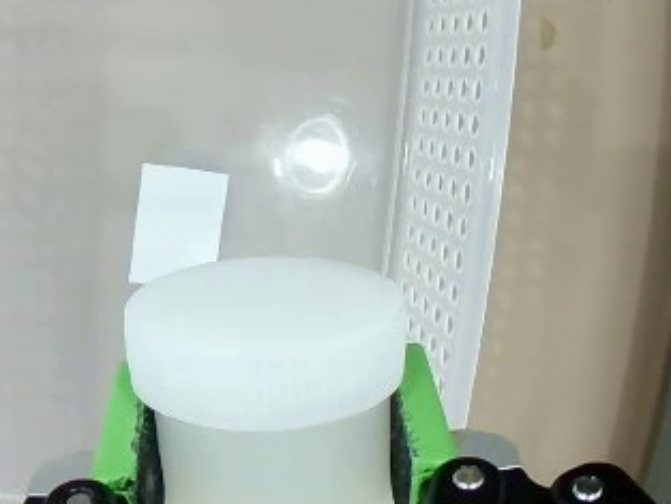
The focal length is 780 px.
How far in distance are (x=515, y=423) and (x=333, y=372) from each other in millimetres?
269

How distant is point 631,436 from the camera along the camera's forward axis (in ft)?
1.272

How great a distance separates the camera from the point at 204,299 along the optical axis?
0.139 m

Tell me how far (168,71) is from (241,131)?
0.125 feet

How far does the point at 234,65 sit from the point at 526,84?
0.127 metres

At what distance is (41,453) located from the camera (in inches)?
12.80

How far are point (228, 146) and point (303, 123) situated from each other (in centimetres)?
3.2

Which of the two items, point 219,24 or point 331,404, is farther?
point 219,24

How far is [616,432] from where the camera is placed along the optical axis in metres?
0.384

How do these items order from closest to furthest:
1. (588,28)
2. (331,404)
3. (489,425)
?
1. (331,404)
2. (588,28)
3. (489,425)

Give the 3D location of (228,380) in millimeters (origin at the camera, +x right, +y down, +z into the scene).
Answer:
(-17, 20, 121)

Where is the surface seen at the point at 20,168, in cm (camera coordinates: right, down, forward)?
(-12.6, -3.3, 29.3)

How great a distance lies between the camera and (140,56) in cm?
29.3

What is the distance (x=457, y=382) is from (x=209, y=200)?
0.123 metres

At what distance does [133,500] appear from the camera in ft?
0.386

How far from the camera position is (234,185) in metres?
0.313

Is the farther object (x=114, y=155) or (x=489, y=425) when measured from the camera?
(x=489, y=425)

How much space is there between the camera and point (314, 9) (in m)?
0.302

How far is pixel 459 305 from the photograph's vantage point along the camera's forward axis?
0.886ft

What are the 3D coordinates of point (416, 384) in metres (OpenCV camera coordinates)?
(0.015, 0.024, 0.141)

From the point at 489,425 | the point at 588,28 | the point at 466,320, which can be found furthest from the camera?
the point at 489,425

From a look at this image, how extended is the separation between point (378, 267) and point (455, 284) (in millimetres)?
65
